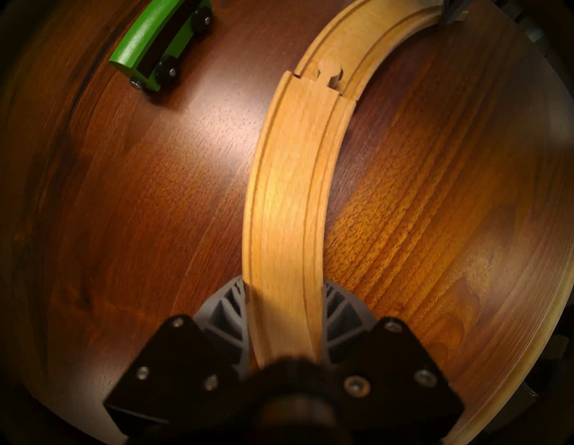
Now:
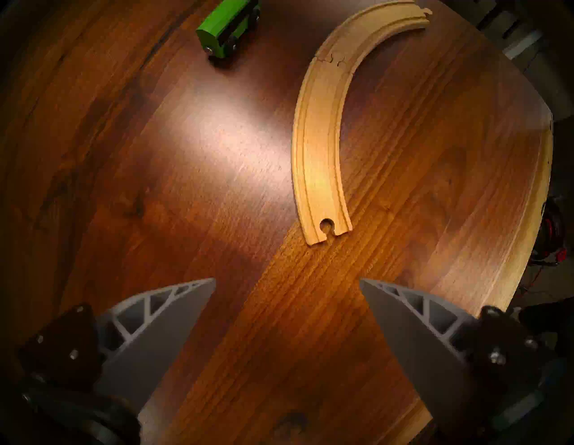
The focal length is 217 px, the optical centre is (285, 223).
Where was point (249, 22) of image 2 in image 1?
[194, 27]
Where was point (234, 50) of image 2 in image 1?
[174, 76]
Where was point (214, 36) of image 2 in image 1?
[131, 67]
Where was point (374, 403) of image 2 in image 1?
out of view
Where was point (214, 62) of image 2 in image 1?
[151, 94]
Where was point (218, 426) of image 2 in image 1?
out of view
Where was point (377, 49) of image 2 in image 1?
[395, 52]
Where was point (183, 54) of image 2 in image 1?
[115, 86]
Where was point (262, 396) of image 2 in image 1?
out of view
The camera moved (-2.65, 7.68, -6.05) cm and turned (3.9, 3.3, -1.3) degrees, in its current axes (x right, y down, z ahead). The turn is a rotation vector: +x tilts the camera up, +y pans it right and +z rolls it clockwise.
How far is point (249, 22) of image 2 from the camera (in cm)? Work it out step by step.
Match in image 1: (194, 27)
Lens distortion: too large to triangulate
Depth by eye ≈ 18.1 cm
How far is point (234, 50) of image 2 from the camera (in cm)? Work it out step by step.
Match in image 1: (174, 76)
Lens distortion: too large to triangulate
Depth by eye ≈ 18.7 cm
